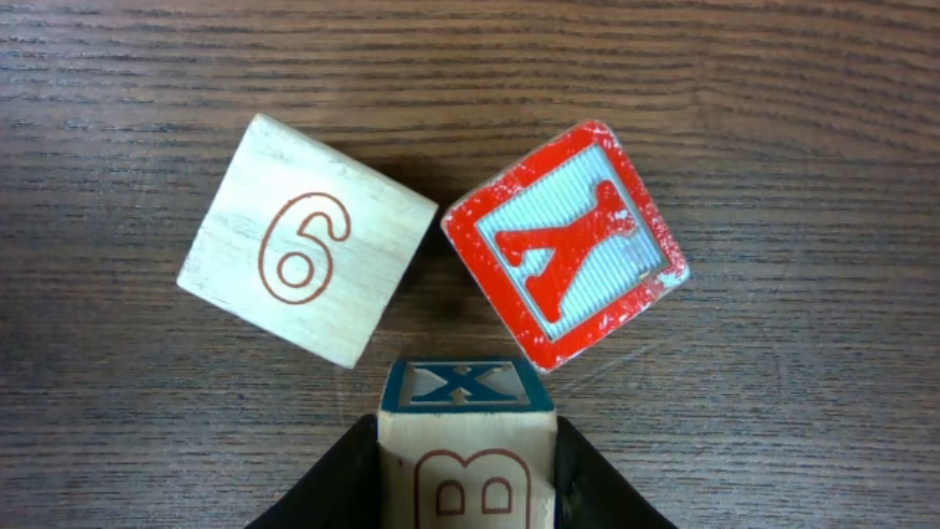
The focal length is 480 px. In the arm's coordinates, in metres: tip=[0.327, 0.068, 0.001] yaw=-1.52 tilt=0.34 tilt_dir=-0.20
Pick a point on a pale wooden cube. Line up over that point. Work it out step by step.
Pale wooden cube: at (315, 227)
Going straight down, the gripper lands at: (464, 438)
Error right in the image ~ -0.024 m
Error up in the image ~ 0.042 m
Image right, in the arm's axes = (cos(yaw), sin(yaw)) = (cos(-1.52), sin(-1.52)) = (0.051, -0.999)
Image up, in the arm's axes = (-sin(yaw), cos(yaw)) = (0.999, 0.051)
Move = error right * image right + error up * image up = -0.024 * (0.051, -0.999) + 0.042 * (0.999, 0.051) = (0.041, 0.026) m
Target = tip + move = (0.327, 0.068) + (0.041, 0.026) = (0.368, 0.094) m
Length of the move = sqrt(0.041**2 + 0.026**2) = 0.049 m
Lined up before moving (within 0.02 m)? 0.049 >= 0.02, so no
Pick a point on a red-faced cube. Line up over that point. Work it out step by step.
Red-faced cube: at (560, 235)
Going straight down, the gripper lands at: (464, 438)
Error right in the image ~ 0.013 m
Error up in the image ~ 0.041 m
Image right, in the arm's axes = (cos(yaw), sin(yaw)) = (cos(-1.52), sin(-1.52)) = (0.051, -0.999)
Image up, in the arm's axes = (-sin(yaw), cos(yaw)) = (0.999, 0.051)
Move = error right * image right + error up * image up = 0.013 * (0.051, -0.999) + 0.041 * (0.999, 0.051) = (0.042, -0.011) m
Target = tip + move = (0.327, 0.068) + (0.042, -0.011) = (0.369, 0.057) m
Length of the move = sqrt(0.042**2 + (-0.011)**2) = 0.043 m
Lined up before moving (within 0.02 m)? 0.043 >= 0.02, so no
